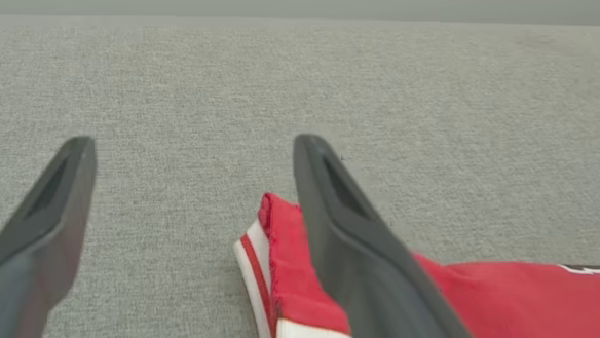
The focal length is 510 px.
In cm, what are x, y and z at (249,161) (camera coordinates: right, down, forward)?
(-2.8, -0.4, 27.7)

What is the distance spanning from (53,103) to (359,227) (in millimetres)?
251

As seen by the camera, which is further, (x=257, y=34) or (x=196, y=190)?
(x=257, y=34)

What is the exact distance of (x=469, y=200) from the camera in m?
0.29

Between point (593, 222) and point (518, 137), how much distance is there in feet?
0.22

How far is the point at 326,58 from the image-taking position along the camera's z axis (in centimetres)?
38.4

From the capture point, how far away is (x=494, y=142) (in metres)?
0.34

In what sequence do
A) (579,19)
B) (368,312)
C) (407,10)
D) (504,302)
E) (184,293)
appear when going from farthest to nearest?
1. (579,19)
2. (407,10)
3. (504,302)
4. (184,293)
5. (368,312)

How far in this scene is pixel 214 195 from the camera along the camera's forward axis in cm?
25.3

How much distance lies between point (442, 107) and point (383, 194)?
0.11 meters

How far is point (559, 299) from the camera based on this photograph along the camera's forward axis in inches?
9.84

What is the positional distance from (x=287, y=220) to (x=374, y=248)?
0.458 ft

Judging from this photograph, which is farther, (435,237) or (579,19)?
(579,19)

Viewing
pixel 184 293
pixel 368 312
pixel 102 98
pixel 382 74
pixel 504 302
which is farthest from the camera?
pixel 382 74

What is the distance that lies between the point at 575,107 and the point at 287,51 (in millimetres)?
202

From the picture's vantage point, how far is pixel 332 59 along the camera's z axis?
386mm

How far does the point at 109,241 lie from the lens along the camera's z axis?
21.9cm

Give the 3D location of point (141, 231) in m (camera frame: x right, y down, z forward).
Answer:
(-0.073, 0.030, 0.227)

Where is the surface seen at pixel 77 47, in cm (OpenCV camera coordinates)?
(-15.9, -8.8, 33.3)

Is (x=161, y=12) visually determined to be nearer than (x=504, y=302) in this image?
No

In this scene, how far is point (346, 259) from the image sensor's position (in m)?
0.08

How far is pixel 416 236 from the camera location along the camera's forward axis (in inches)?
10.42

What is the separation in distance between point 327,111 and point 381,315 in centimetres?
25.7
